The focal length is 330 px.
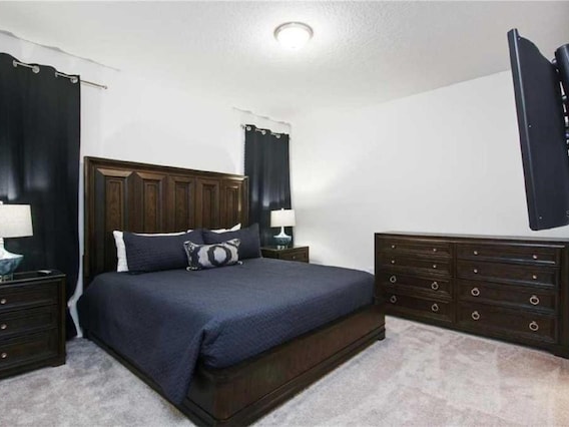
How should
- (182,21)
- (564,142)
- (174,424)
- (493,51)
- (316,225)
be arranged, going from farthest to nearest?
(316,225)
(493,51)
(182,21)
(174,424)
(564,142)

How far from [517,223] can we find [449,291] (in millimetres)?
948

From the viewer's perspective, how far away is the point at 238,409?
172cm

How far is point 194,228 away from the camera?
3777 mm

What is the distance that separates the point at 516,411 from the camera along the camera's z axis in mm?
1908

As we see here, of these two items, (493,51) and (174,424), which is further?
(493,51)

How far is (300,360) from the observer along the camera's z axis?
2.09m

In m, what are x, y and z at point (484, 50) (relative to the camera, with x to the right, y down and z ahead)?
(1.71, -1.39, 2.81)

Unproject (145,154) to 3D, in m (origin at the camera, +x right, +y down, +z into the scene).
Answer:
(-1.49, -0.63, 3.49)

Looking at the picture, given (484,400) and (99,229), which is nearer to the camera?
(484,400)

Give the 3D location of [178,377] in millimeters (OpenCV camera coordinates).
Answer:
(-549, 852, 1696)

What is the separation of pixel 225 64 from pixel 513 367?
136 inches

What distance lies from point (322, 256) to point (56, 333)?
3305 millimetres

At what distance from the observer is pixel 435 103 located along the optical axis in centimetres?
375

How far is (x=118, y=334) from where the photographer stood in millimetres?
2356

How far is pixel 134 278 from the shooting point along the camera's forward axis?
262 cm

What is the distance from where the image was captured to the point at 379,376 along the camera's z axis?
2.29 meters

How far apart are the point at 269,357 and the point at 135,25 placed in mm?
2518

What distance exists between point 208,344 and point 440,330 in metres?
2.48

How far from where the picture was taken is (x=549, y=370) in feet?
7.86

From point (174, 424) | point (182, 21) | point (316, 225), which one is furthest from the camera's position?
point (316, 225)

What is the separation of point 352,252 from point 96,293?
10.1ft

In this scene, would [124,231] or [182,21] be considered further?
[124,231]
